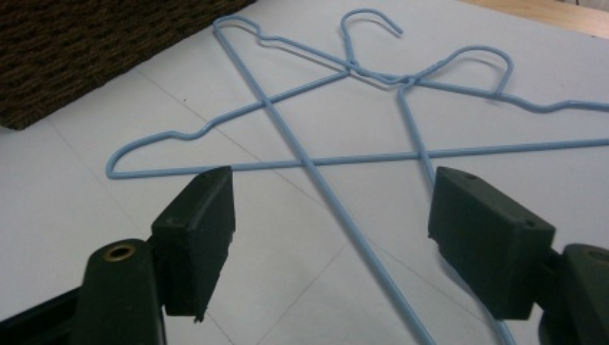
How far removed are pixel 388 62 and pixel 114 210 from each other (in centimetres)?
25.9

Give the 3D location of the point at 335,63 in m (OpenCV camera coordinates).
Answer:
(0.030, -0.103, 0.297)

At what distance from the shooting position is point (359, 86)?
27.4 cm

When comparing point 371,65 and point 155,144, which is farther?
point 371,65

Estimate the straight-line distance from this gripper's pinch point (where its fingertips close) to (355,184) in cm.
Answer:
10.4

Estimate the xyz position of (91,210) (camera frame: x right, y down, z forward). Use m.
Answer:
(-0.150, 0.027, 0.219)

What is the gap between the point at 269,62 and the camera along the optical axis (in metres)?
0.307

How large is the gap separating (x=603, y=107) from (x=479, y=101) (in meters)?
0.086

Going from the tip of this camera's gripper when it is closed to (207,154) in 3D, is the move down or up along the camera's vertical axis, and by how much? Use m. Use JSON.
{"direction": "up", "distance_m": 0.020}

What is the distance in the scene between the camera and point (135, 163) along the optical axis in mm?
242

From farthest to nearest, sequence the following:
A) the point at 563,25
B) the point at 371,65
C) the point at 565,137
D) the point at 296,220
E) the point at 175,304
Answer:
the point at 563,25 > the point at 371,65 > the point at 565,137 > the point at 296,220 > the point at 175,304

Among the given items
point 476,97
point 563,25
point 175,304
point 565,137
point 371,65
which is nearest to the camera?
point 175,304

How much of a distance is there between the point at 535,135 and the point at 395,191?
0.116m

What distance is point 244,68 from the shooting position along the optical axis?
299 millimetres

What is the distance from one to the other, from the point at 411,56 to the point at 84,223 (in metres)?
0.302

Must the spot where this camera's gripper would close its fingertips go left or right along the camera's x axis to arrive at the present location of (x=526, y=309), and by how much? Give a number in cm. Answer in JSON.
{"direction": "right", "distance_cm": 4.3}

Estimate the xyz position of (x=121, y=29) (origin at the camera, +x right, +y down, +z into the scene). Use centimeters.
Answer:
(-17.4, -13.6, 29.6)

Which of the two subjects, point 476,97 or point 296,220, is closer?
point 296,220

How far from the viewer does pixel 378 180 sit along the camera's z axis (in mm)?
214

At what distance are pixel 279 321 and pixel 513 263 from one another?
12.8 cm

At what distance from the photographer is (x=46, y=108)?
0.280m

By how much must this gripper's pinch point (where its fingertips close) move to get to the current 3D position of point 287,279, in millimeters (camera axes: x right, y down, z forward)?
(-18, 55, 66)

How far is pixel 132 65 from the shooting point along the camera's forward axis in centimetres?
31.8

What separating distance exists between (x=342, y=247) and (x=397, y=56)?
7.87 inches

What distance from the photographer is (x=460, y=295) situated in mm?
165

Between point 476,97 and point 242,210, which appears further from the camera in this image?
point 476,97

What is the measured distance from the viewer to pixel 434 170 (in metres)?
0.215
